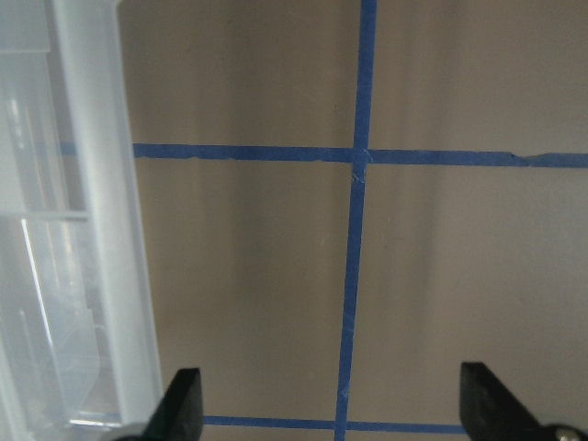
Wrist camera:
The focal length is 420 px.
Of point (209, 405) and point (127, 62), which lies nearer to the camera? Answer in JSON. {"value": "point (127, 62)"}
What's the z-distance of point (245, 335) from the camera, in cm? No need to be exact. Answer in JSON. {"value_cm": 34}
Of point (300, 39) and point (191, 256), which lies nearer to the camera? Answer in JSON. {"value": "point (300, 39)"}
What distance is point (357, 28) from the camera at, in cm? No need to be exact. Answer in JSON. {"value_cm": 26}
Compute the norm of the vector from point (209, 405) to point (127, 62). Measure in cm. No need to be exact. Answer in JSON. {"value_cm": 28}
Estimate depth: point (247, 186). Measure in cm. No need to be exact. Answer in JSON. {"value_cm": 30}
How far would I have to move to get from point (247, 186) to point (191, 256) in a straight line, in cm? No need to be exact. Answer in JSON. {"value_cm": 7}
